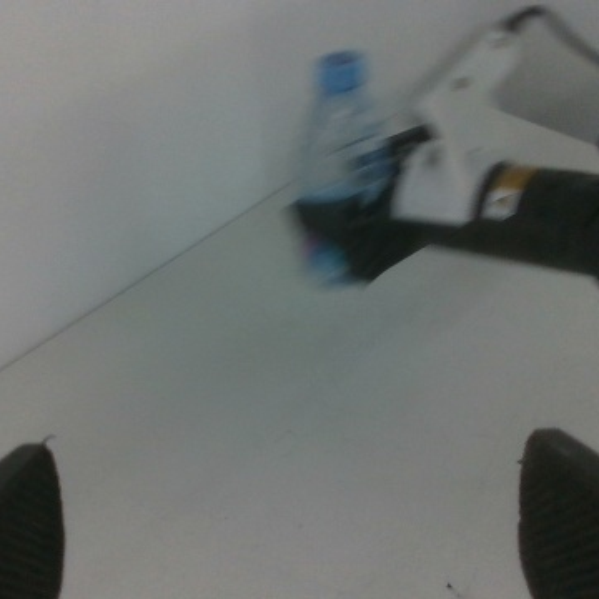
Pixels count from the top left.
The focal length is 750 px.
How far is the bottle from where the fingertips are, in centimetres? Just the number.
35.6
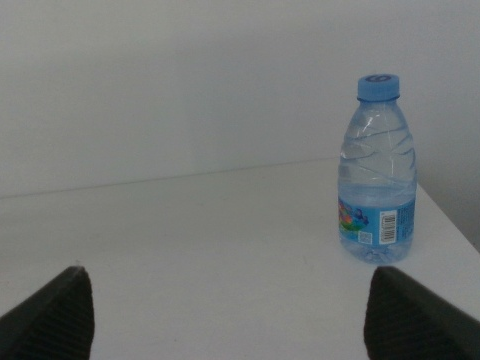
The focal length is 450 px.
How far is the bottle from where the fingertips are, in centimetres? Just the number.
29.4
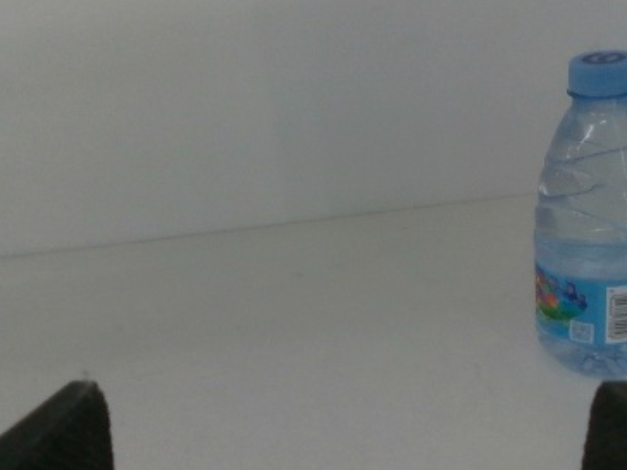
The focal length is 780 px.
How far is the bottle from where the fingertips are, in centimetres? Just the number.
29.4
